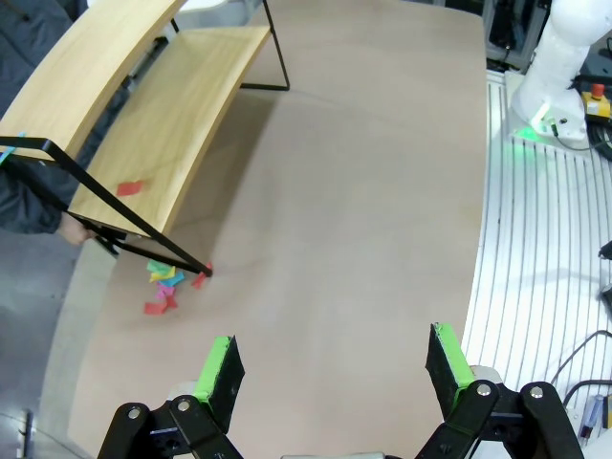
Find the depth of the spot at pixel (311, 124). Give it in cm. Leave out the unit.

62.6

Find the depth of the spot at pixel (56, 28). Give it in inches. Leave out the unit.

17.3

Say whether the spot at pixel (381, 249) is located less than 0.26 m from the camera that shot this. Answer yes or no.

no

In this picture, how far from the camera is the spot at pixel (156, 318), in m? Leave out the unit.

0.525

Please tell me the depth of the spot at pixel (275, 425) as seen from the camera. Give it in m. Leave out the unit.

0.441

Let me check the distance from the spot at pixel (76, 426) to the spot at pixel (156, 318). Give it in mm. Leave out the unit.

288

